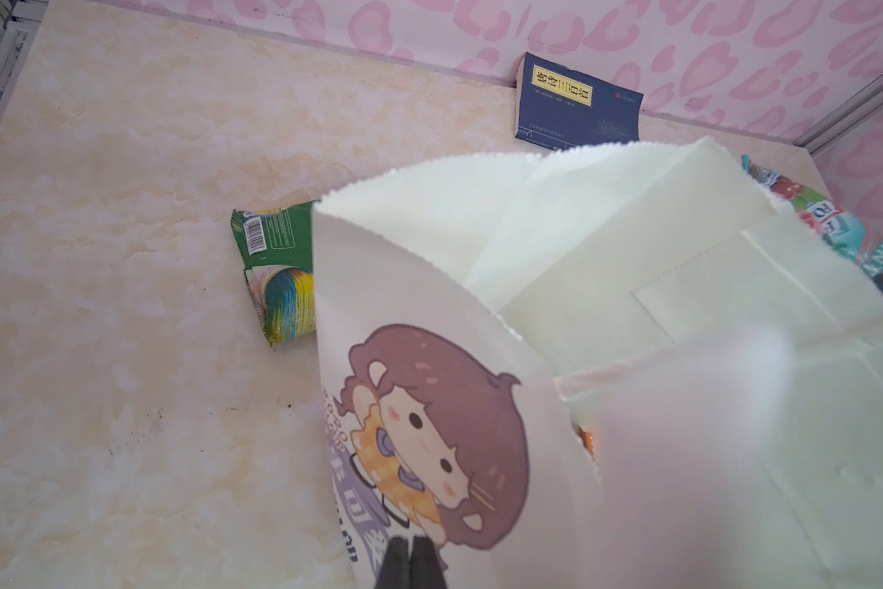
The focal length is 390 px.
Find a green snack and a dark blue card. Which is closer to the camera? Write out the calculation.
Green snack: pixel (270, 233), depth ≈ 34.8 cm
Dark blue card: pixel (572, 109), depth ≈ 52.7 cm
Compare the depths: 34.8 < 52.7
Closer: green snack
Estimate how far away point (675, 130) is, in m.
0.593
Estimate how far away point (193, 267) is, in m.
0.344
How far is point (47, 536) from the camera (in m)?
0.259
